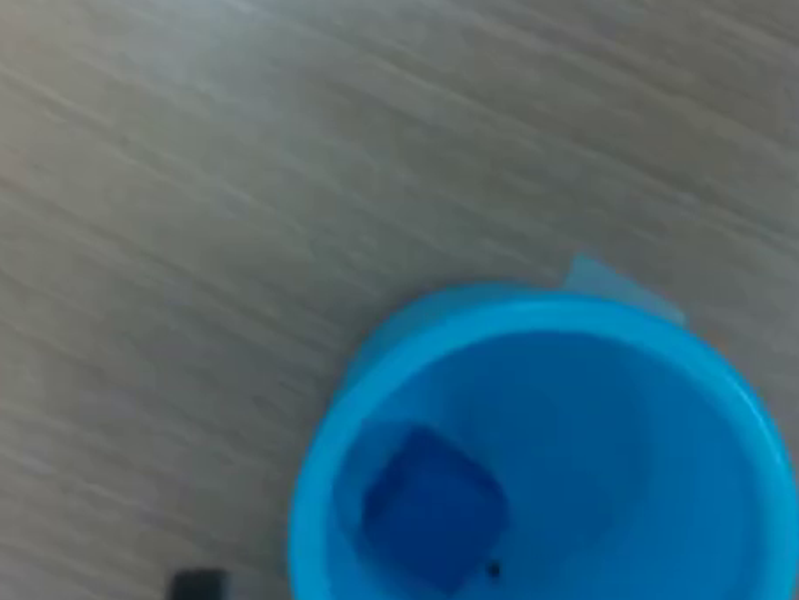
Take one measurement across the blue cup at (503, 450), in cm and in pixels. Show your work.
Physical size: about 9.2 cm
Edge pixels: (307, 450), (785, 450)
Apparent size = 785 - 307 = 478 px
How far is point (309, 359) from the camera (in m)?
0.284
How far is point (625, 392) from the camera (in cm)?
26.8
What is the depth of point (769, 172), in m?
0.278
